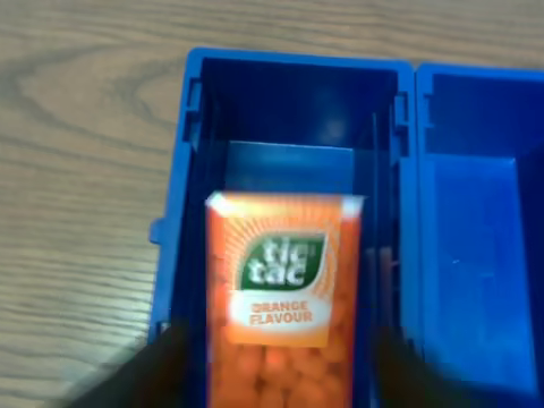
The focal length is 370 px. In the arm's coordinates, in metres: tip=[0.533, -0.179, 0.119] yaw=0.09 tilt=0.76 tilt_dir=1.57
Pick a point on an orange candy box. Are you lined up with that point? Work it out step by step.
Orange candy box: at (280, 300)
Where the gripper would land, going straight down: (272, 340)
Offset right in the image ≈ 0.001 m
Offset up in the image ≈ 0.010 m
Image right, in the arm's axes = (cos(yaw), sin(yaw)) = (cos(0.09), sin(0.09)) = (0.996, 0.090)
Image up, in the arm's axes = (-sin(yaw), cos(yaw)) = (-0.090, 0.996)
Move = offset right × image right + offset up × image up = 0.001 × (0.996, 0.090) + 0.010 × (-0.090, 0.996) = (0.000, 0.010) m
Goal = tip + move = (0.533, -0.179) + (0.000, 0.010) = (0.533, -0.169) m
Distance to move = √(0.000² + 0.010²) = 0.010 m
Lined up (within 0.02 m)? 0.010 < 0.02, so yes
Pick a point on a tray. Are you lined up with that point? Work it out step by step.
Tray: at (407, 170)
Where the gripper would land, going straight down: (272, 340)
Offset right in the image ≈ 0.052 m
Offset up in the image ≈ 0.064 m
Image right, in the arm's axes = (cos(yaw), sin(yaw)) = (cos(0.09), sin(0.09)) = (0.996, 0.090)
Image up, in the arm's axes = (-sin(yaw), cos(yaw)) = (-0.090, 0.996)
Move = offset right × image right + offset up × image up = 0.052 × (0.996, 0.090) + 0.064 × (-0.090, 0.996) = (0.046, 0.068) m
Goal = tip + move = (0.533, -0.179) + (0.046, 0.068) = (0.579, -0.111) m
Distance to move = √(0.046² + 0.068²) = 0.082 m
Lined up (within 0.02 m)? 0.082 ≥ 0.02, so no
